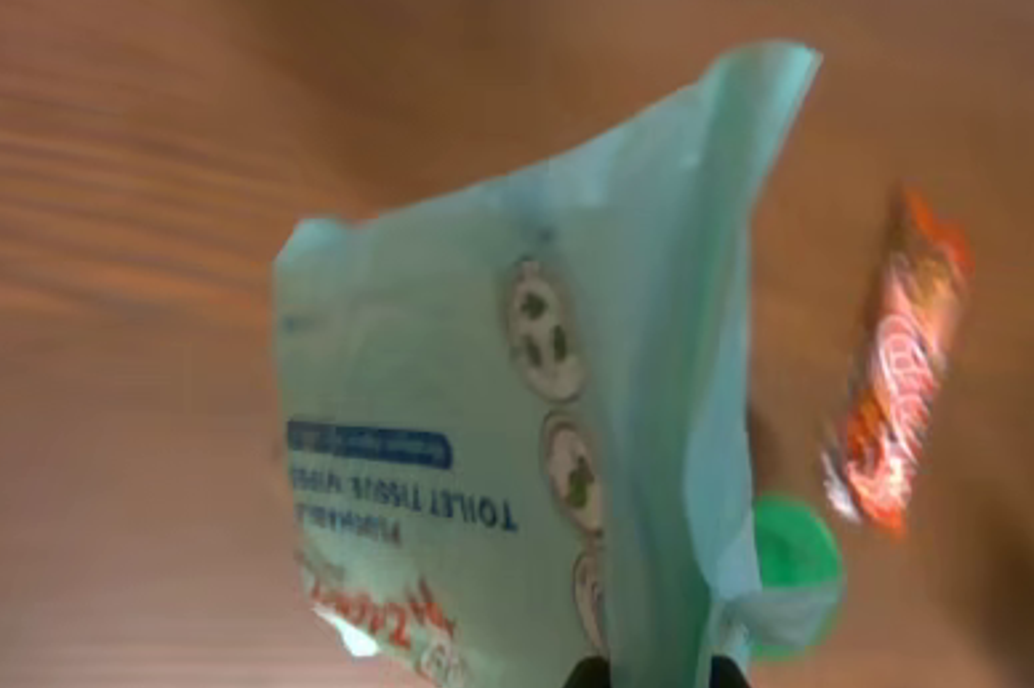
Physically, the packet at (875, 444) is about 7 inches in length.
